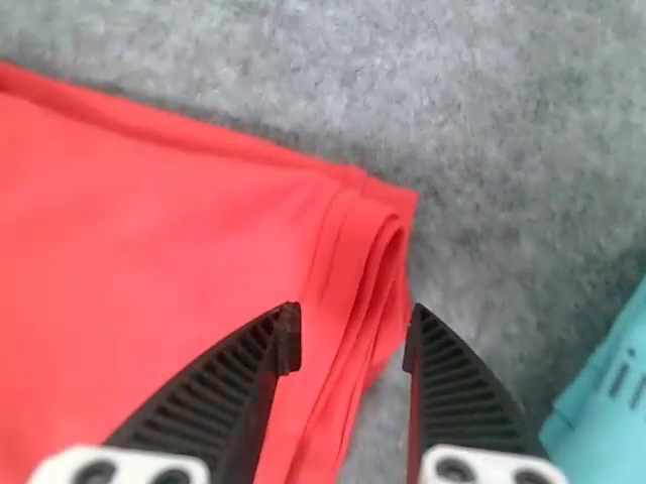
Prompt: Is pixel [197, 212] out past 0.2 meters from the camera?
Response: No

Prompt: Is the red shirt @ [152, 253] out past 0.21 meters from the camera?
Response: No

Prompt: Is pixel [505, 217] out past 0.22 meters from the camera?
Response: No

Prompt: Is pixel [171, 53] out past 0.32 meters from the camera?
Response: No

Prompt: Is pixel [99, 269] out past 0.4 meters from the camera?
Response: No

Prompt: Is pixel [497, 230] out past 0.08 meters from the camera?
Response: Yes

